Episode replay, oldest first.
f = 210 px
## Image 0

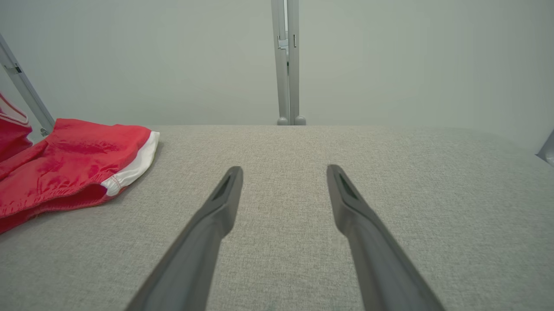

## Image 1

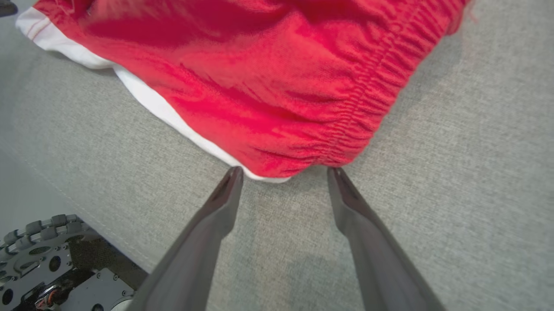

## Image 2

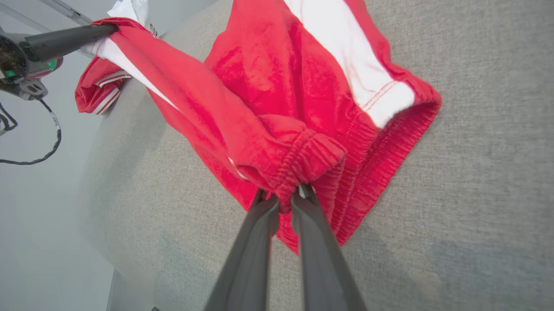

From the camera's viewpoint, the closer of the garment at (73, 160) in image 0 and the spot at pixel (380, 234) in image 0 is the spot at pixel (380, 234) in image 0.
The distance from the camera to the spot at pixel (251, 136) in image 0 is 38.3 centimeters.
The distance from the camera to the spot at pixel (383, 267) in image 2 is 11.7 centimeters.
